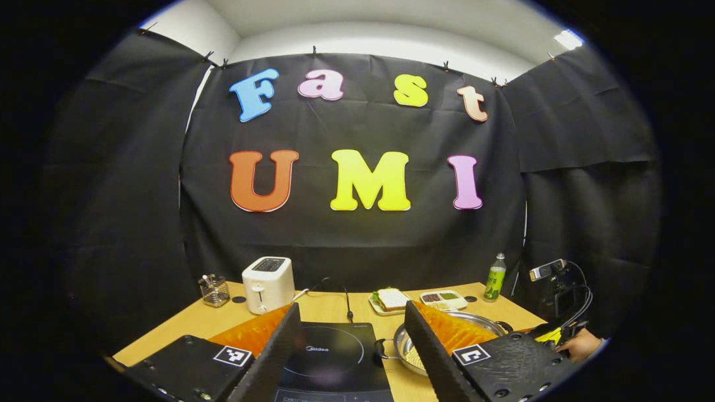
quick check: the cooktop at (332,362) or the surface at (385,337) closer to cam? Reply in plain English. Answer: the cooktop at (332,362)
need distance the cooktop at (332,362) to the surface at (500,228)
Reply in plain English. Answer: Close to 40.3 in.
Could you check which is nearer to the camera, the surface at (368,249) or the surface at (336,359)? Reply in plain English. Answer: The surface at (336,359) is in front.
Tell me how far into the scene the surface at (261,176) sits, measured from the camera. Reply in plain English. Answer: I'd say 32.4 in.
Report the point-to-point distance between the surface at (237,200) and the surface at (368,249). Reply in plain English. Answer: 23.9 in or so.
Could you estimate how far the surface at (237,200) is from the camera? Reply in plain English. Answer: Maybe 30.9 in.
Compute the depth of the surface at (368,225) in camera coordinates. Reply in plain English. Answer: Looks like 34.2 in.
